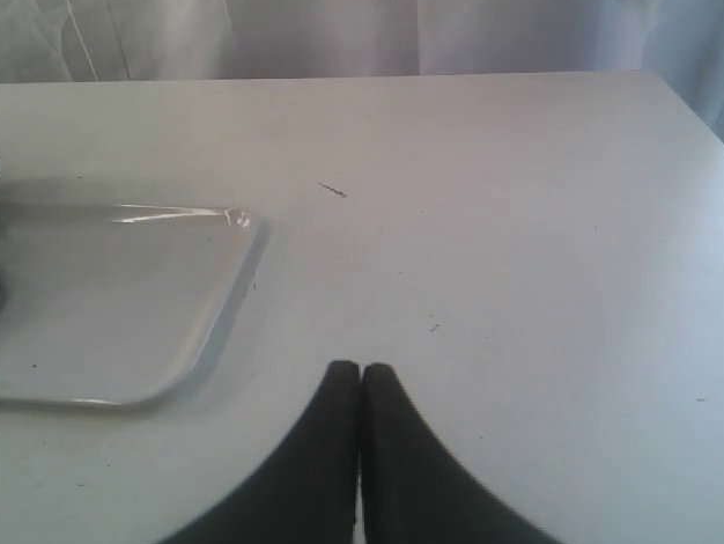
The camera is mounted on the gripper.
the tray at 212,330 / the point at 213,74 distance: 49.3 centimeters.
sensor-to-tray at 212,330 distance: 36.2 centimeters.
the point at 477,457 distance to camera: 27.9 centimeters.
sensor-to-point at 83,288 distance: 40.4 centimeters.
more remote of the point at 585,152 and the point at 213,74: The point at 213,74.
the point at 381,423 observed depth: 9.1 centimeters.
